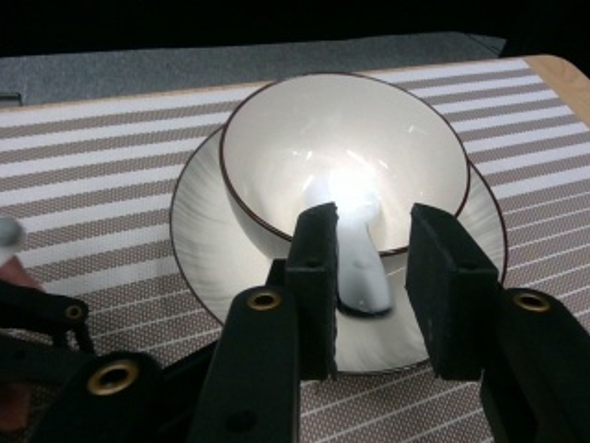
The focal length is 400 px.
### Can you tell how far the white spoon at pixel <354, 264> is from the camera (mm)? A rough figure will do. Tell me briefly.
That's 127 millimeters.

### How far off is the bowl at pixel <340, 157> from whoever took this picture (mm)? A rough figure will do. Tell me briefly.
It's roughly 237 millimeters from the lens.

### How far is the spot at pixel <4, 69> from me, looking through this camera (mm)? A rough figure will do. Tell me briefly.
1245 millimeters.

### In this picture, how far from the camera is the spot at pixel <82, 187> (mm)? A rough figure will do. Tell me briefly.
Estimated at 253 millimeters.

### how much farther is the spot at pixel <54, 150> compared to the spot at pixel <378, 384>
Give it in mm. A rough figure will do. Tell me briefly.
Something like 77 millimeters.

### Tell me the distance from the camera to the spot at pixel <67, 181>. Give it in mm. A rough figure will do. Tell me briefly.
Depth: 255 millimeters.

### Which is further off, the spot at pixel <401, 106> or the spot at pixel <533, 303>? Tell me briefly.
the spot at pixel <401, 106>

